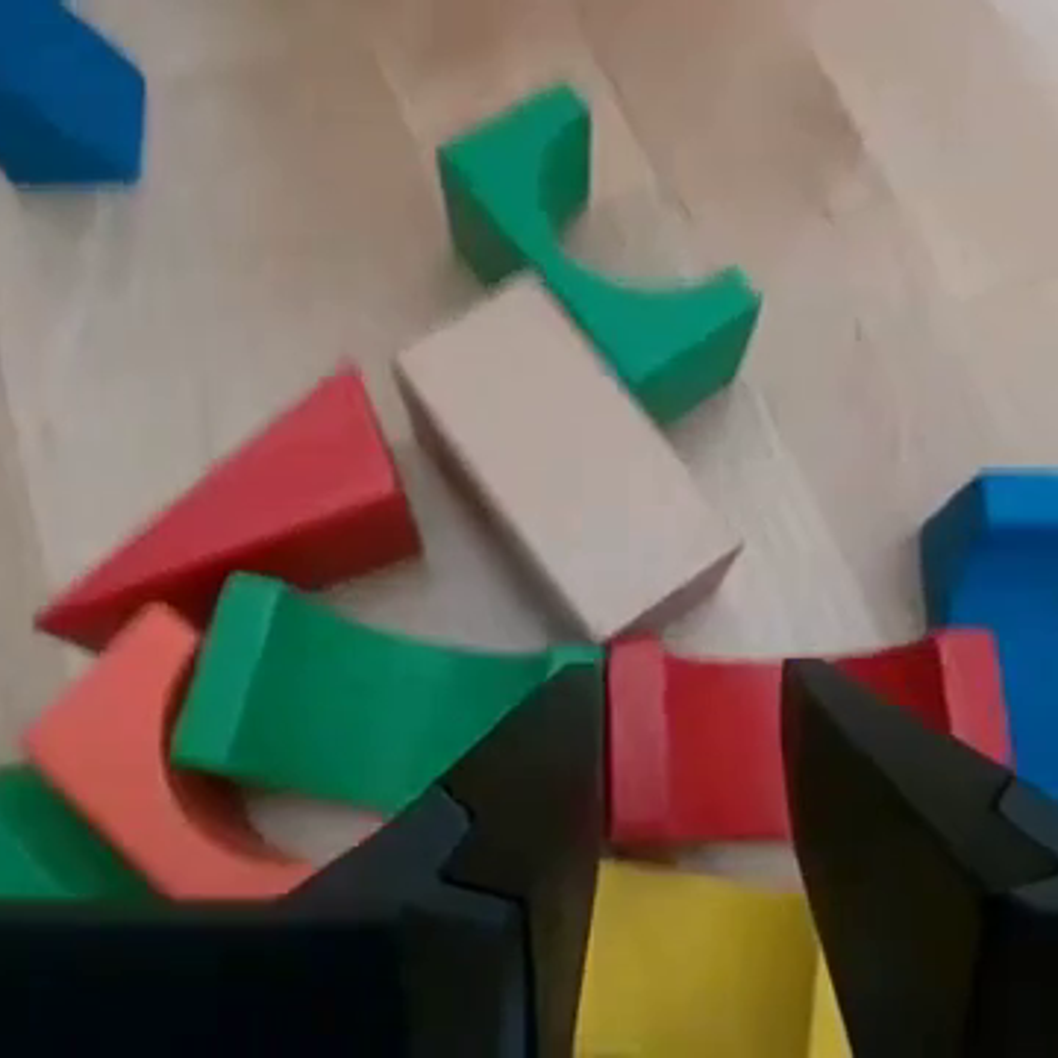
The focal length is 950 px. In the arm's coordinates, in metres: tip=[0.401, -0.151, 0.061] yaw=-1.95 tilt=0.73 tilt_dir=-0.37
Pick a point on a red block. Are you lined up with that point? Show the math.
Red block: at (692, 736)
Going straight down, the gripper lands at: (670, 743)
Offset right in the image ≈ 0.004 m
Offset up in the image ≈ 0.004 m
Image right, in the arm's axes = (cos(yaw), sin(yaw)) = (cos(-1.95), sin(-1.95)) = (-0.370, -0.929)
Image up, in the arm's axes = (-sin(yaw), cos(yaw)) = (0.929, -0.370)
Move = offset right × image right + offset up × image up = 0.004 × (-0.370, -0.929) + 0.004 × (0.929, -0.370) = (0.002, -0.005) m
New position = tip + move = (0.401, -0.151) + (0.002, -0.005) = (0.403, -0.156) m
Distance to move = √(0.002² + (-0.005)²) = 0.005 m
Lined up (within 0.02 m)? 0.005 < 0.02, so yes
